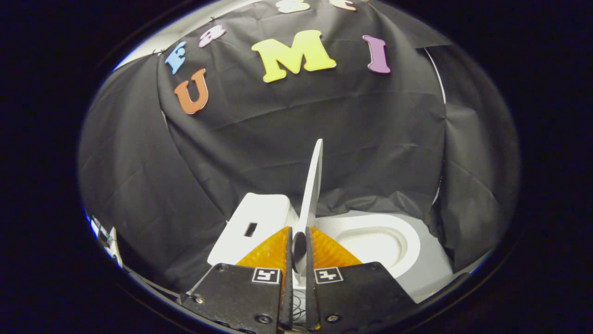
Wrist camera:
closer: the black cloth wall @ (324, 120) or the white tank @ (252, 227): The white tank.
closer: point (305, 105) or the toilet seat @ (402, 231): The toilet seat @ (402, 231).
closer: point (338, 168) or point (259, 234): Point (259, 234).
